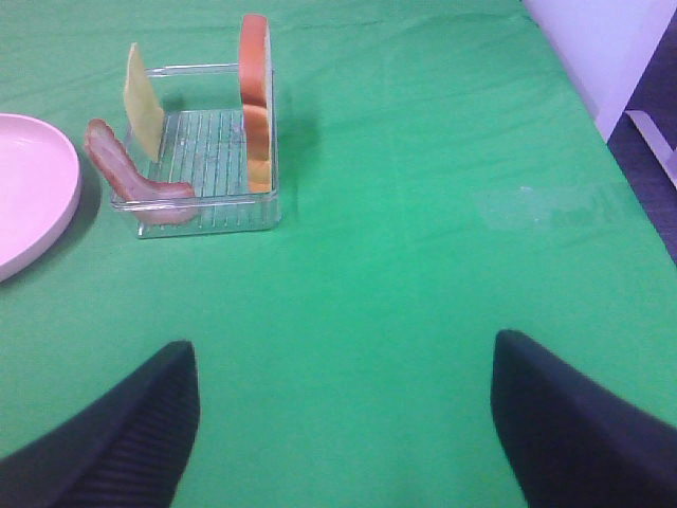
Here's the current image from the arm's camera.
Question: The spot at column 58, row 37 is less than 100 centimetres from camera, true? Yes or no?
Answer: Yes.

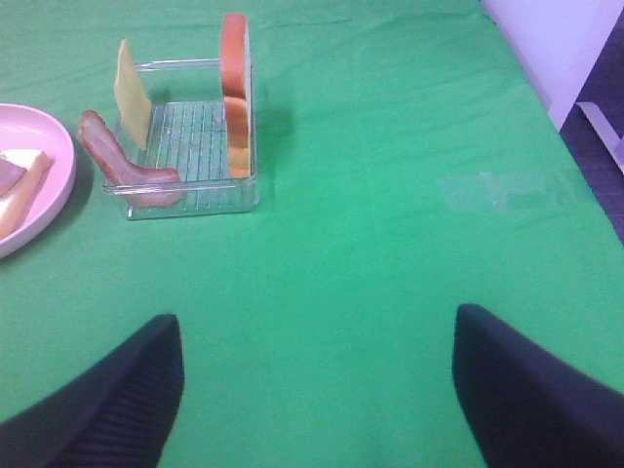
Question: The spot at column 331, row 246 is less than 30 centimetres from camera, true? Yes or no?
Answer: No.

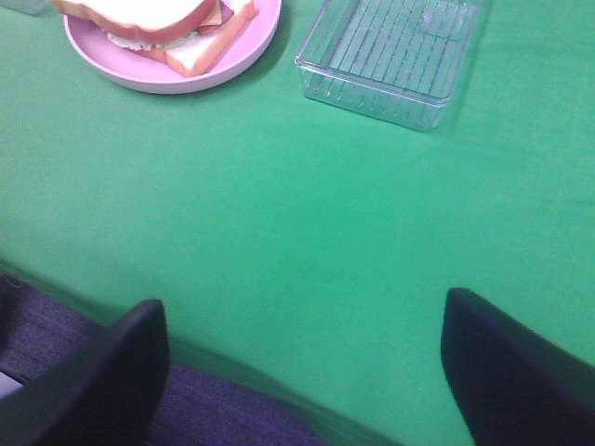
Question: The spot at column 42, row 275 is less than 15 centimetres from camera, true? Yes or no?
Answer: No.

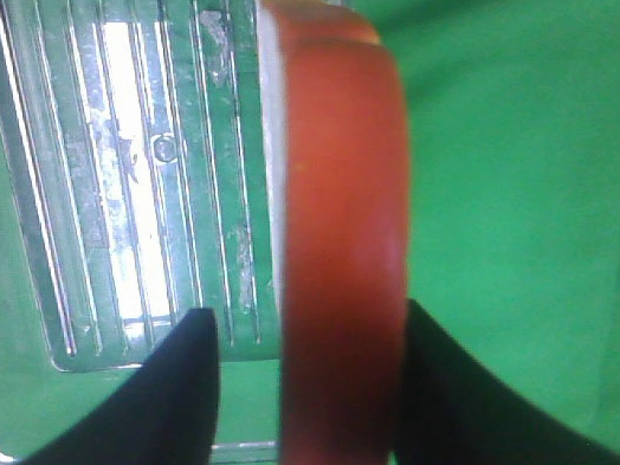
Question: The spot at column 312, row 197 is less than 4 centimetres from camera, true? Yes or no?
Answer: No.

